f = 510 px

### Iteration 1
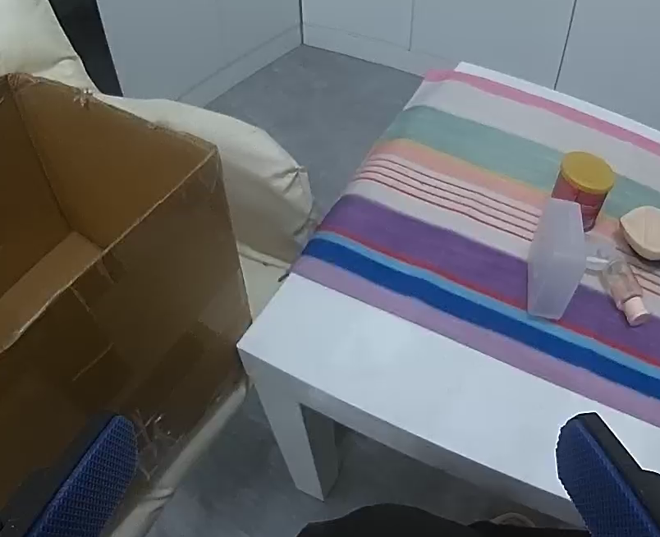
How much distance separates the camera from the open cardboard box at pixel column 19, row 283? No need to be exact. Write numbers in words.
forty-nine centimetres

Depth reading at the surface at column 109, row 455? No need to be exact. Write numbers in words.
ten centimetres


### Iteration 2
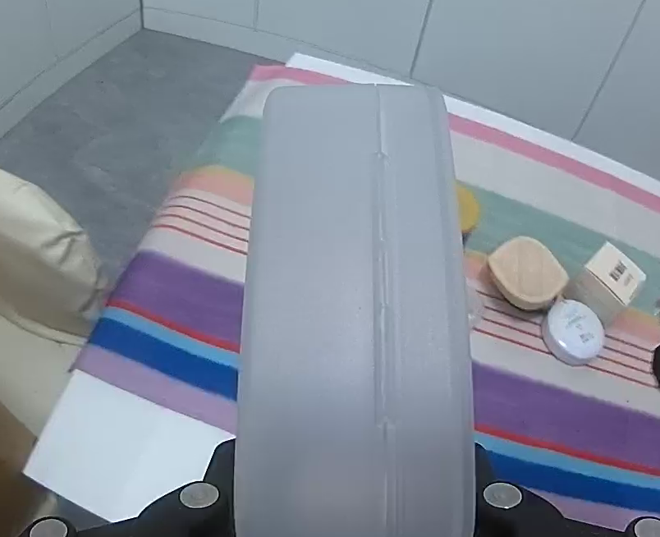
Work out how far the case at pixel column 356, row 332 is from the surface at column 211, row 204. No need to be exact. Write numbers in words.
thirty-six centimetres

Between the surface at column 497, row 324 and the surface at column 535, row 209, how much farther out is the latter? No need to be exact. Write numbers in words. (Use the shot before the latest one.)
eight centimetres


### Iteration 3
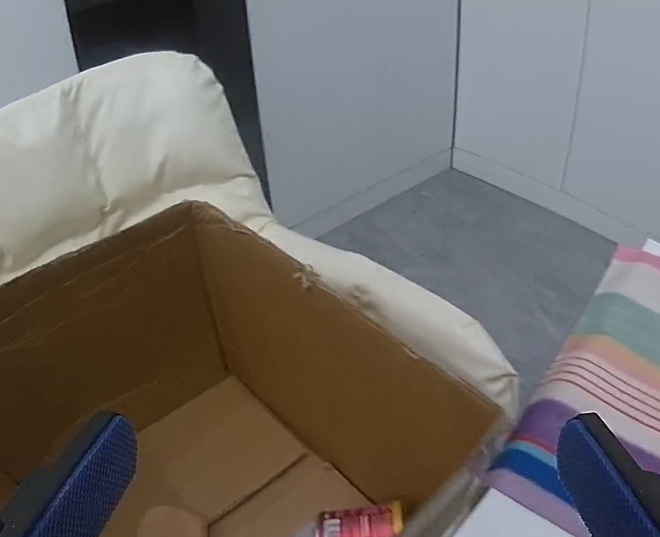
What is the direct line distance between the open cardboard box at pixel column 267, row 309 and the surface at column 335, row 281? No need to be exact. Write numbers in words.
eleven centimetres

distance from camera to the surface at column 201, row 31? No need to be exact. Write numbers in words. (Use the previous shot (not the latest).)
one hundred thirty-nine centimetres

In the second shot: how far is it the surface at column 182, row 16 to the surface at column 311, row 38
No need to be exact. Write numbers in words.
forty-three centimetres

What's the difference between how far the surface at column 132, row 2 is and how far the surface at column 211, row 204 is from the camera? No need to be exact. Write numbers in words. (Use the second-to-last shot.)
ninety-two centimetres

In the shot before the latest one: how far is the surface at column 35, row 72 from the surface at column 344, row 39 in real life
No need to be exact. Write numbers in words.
eighty-four centimetres

